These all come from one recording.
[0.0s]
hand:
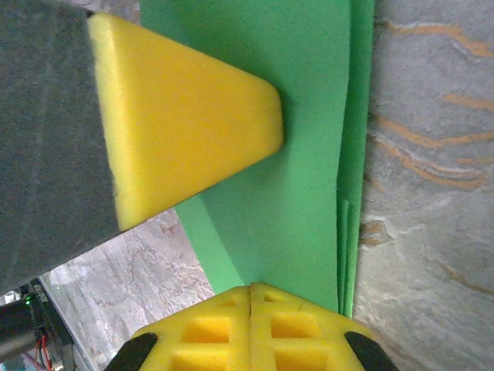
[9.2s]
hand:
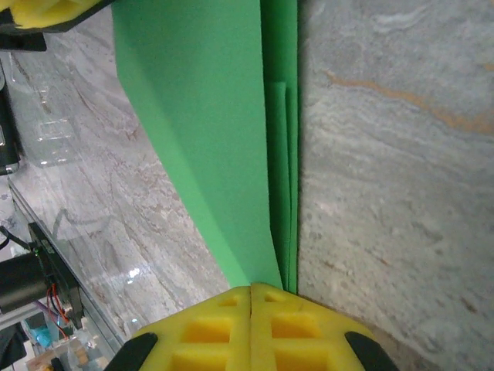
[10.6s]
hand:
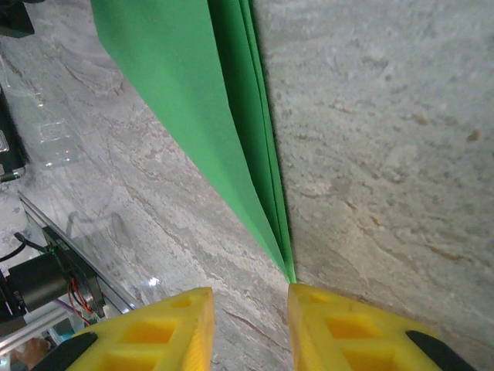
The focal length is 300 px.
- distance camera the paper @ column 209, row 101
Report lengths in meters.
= 0.099
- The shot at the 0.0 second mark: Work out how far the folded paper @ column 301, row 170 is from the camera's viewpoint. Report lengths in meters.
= 0.073
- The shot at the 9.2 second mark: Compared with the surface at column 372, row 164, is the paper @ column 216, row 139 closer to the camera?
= no
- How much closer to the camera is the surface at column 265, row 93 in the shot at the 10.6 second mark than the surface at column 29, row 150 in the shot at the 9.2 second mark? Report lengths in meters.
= 0.259
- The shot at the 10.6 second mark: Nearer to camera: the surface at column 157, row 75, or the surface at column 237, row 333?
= surface at column 157, row 75
